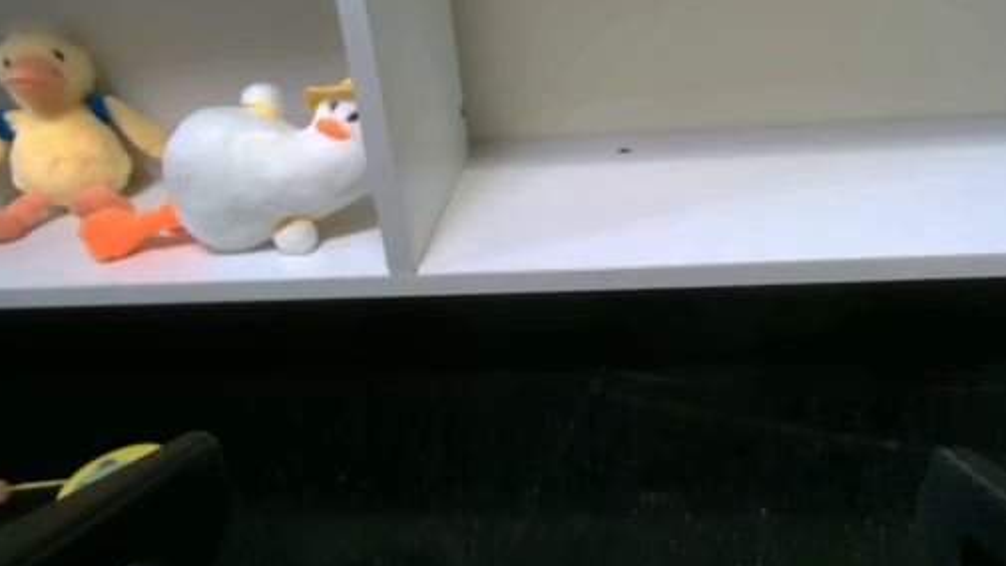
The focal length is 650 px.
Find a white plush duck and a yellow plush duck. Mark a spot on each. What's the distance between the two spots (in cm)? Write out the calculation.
White plush duck: at (265, 174), depth ≈ 32.9 cm
Yellow plush duck: at (70, 158), depth ≈ 40.8 cm
Difference across the image ≈ 15.9 cm
Depth difference = 40.8 − 32.9 = 7.9 cm
Straight-line distance = √(difference across the image² + depth difference²) = √(15.9² + 7.9²) = 17.8 cm
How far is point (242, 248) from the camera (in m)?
0.352
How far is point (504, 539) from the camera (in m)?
0.287
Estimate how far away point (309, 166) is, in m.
0.331
